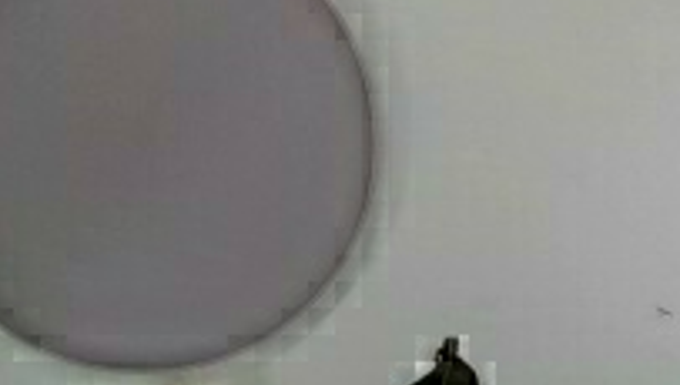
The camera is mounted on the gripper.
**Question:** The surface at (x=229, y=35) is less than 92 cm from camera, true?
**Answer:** Yes

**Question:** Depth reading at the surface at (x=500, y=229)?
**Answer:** Close to 54.6 cm.

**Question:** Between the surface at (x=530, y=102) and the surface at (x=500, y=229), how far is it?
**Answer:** They're about 6.9 cm apart.

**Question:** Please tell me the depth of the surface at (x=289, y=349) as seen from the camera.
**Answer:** Its depth is about 54.8 cm.

